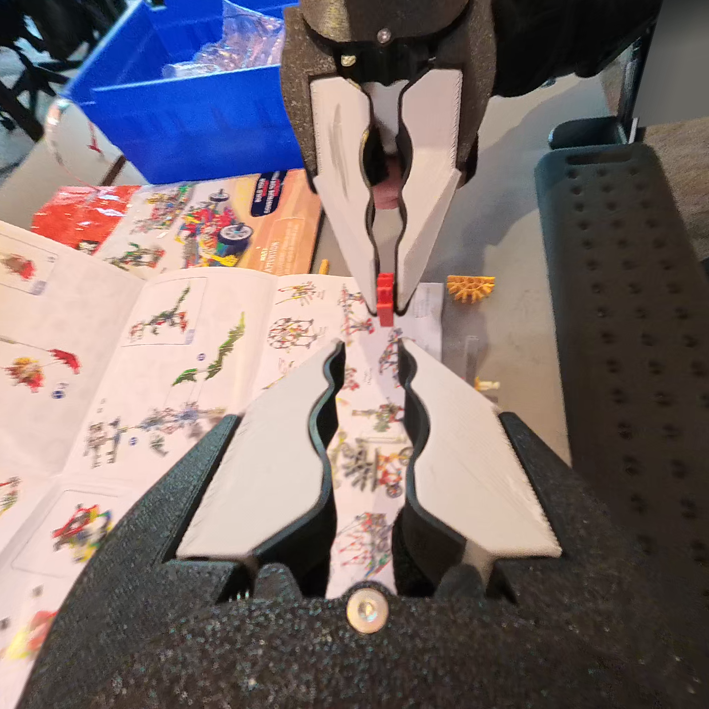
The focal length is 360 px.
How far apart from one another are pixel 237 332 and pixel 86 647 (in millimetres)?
266

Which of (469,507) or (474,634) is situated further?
(469,507)

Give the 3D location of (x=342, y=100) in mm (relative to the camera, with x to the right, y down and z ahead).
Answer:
(-4, -108, 165)

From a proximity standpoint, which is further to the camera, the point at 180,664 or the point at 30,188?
the point at 30,188

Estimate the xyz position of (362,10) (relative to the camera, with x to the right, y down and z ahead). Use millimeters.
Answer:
(4, -140, 161)

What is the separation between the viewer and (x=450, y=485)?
0.234ft

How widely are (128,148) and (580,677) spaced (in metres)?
0.53

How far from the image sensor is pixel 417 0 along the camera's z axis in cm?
15.7

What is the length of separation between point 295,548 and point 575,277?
0.935ft

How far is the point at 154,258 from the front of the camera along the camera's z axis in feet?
1.26

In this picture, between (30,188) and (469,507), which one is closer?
(469,507)

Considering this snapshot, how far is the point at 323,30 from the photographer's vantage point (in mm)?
163

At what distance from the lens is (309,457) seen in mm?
81

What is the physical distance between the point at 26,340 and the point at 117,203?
8.84 inches

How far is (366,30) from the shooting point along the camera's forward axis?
6.31 inches

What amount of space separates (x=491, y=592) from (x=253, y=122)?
432 millimetres

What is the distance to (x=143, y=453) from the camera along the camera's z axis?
10.82 inches

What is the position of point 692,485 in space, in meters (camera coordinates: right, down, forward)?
(0.186, 0.073, 0.179)

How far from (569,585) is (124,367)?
346mm

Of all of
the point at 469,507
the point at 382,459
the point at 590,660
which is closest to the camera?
the point at 590,660

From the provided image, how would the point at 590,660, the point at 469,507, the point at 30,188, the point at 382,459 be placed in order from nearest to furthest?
the point at 590,660
the point at 469,507
the point at 382,459
the point at 30,188

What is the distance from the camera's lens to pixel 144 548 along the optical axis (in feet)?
0.21

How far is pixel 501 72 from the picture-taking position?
0.26 meters
